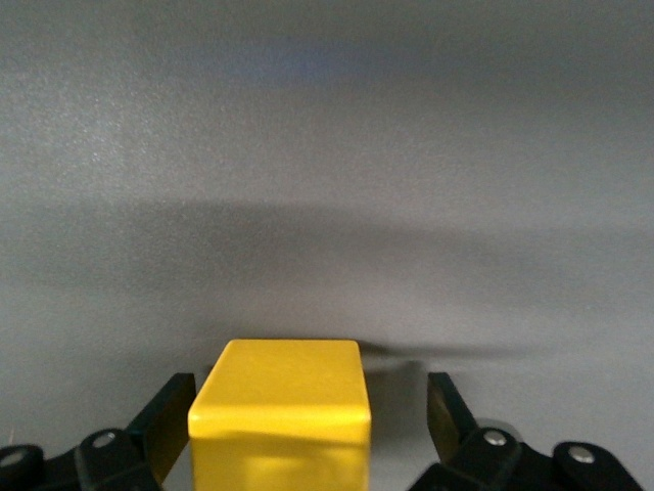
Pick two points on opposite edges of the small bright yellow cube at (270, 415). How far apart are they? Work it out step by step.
Real size ~ 4.6 cm
Edges: (189, 415), (369, 415)
Size in the image = 369 - 189 = 180 px
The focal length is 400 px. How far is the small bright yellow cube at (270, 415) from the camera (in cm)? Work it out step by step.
Depth = focal length * real size / size in the image = 400 * 4.6 / 180 = 10.2 cm
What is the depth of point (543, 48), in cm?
13.8
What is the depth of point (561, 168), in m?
0.14
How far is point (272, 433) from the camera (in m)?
0.10
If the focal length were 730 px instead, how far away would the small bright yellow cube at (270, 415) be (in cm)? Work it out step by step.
Depth = focal length * real size / size in the image = 730 * 4.6 / 180 = 18.7 cm
